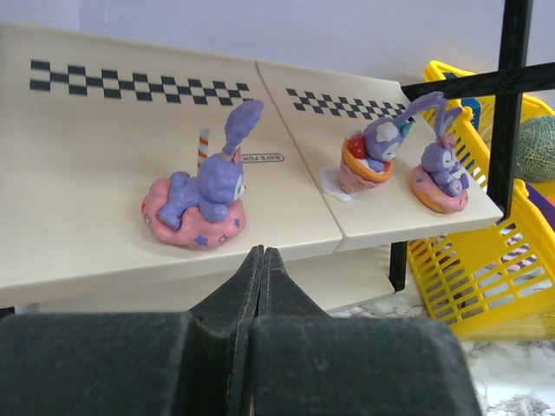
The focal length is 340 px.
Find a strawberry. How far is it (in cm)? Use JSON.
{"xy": [357, 149], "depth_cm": 25.1}
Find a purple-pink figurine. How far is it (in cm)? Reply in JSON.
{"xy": [189, 211], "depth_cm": 19.4}
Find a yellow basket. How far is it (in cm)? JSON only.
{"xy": [484, 281], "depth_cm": 45.2}
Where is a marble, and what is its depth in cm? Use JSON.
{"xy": [513, 373], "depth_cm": 55.0}
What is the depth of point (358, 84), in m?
0.445
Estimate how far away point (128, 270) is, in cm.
18.8
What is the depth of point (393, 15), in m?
0.562
